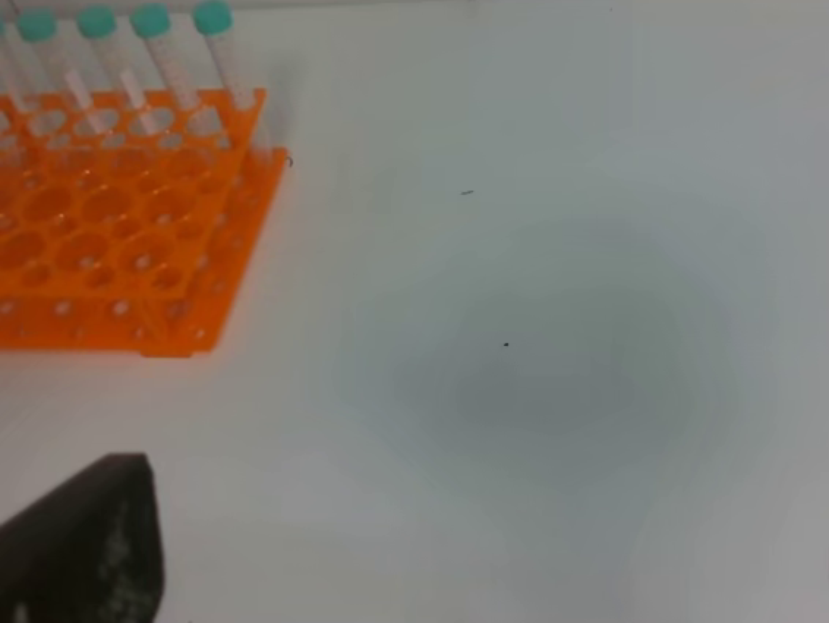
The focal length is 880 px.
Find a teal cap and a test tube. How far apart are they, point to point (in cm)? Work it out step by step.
Teal cap: at (213, 13), depth ≈ 49.7 cm
Test tube: at (95, 21), depth ≈ 49.6 cm
Gap across the image ≈ 6.5 cm
Depth gap = 49.7 − 49.6 = 0.1 cm
Distance = √(gap across the image² + depth gap²) = √(6.5² + 0.1²) = 6.5 cm
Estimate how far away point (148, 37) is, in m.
0.49
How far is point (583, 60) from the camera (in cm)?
63.1
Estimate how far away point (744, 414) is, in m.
0.42
